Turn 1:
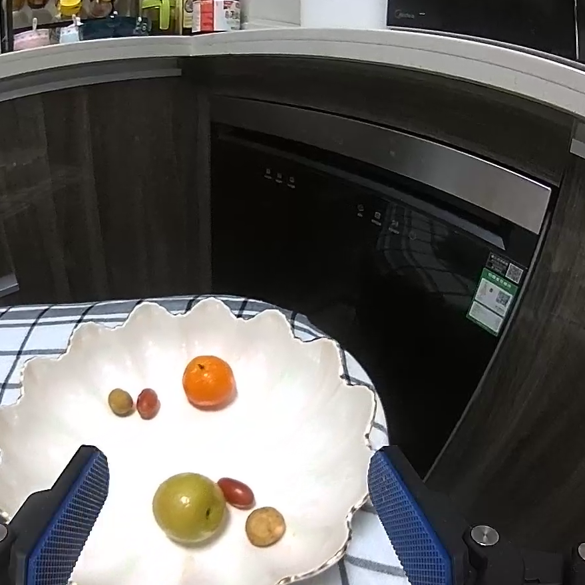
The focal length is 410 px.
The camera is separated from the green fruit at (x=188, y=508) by 239 mm.
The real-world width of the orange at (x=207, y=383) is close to 46 mm.
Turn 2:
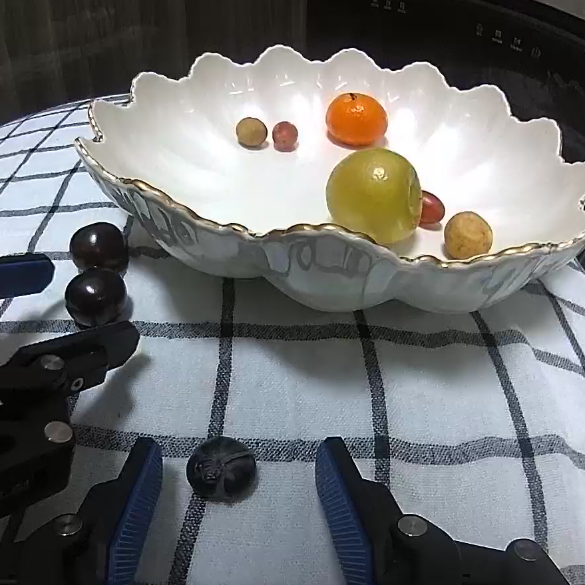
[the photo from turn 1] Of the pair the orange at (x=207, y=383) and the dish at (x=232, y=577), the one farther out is the orange.
